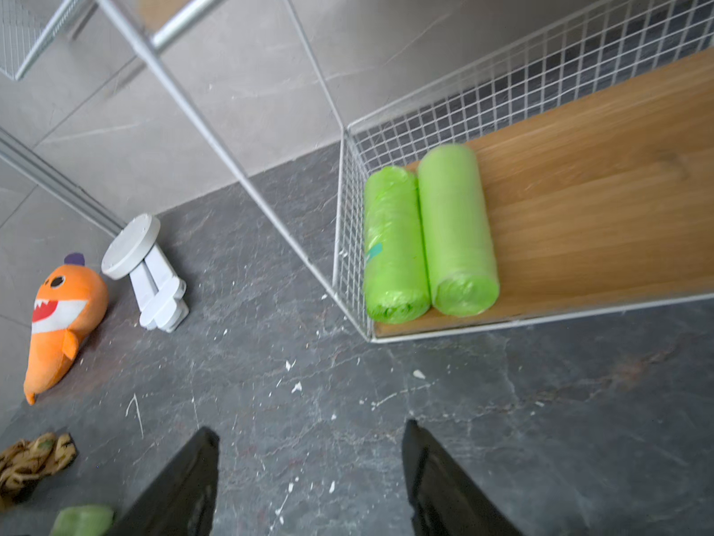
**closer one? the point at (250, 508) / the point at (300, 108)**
point at (250, 508)

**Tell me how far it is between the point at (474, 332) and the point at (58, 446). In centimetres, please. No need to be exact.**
53

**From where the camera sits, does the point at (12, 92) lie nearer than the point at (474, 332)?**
nope

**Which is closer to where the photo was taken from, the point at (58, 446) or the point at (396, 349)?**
point at (396, 349)

